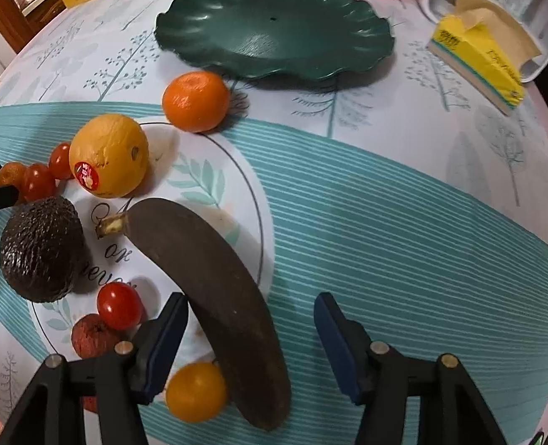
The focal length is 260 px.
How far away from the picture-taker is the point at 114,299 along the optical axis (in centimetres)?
11.2

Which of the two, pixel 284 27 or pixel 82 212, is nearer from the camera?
pixel 82 212

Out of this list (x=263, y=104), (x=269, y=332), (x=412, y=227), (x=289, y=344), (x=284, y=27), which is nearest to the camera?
(x=269, y=332)

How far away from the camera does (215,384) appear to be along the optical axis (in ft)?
0.337

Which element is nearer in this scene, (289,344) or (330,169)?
(289,344)

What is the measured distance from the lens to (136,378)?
0.191ft

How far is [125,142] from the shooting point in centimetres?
12.3

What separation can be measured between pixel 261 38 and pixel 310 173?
150 millimetres

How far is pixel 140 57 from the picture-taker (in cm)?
19.8

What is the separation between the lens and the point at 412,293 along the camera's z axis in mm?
142

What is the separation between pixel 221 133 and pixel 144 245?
0.094 m

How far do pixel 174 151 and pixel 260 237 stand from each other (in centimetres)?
8.6

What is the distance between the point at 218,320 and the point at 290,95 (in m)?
0.165

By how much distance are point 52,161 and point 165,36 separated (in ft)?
0.496

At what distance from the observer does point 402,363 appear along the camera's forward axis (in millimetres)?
65

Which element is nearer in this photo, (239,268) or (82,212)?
(239,268)

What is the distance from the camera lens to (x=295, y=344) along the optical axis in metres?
0.132

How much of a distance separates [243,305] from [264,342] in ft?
0.065

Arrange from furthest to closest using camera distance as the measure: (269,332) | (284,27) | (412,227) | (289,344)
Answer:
(284,27) → (412,227) → (289,344) → (269,332)

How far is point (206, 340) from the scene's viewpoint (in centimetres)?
13.0

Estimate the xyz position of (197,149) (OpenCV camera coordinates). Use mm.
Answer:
(-52, -51, 165)

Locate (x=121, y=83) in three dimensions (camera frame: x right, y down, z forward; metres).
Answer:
(-0.142, -0.136, 0.186)

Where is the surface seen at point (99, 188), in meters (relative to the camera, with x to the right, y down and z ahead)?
(-0.100, -0.021, 0.122)
